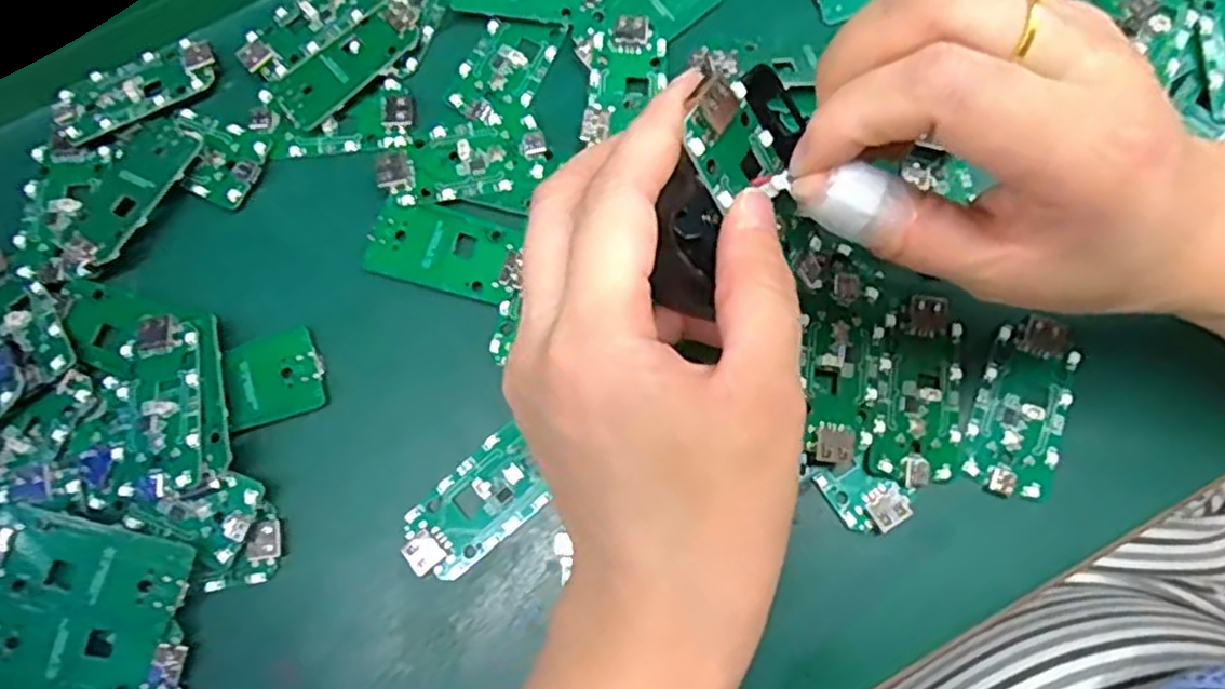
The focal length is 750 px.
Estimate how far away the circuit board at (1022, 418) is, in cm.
26.5
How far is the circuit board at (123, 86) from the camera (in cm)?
29.9
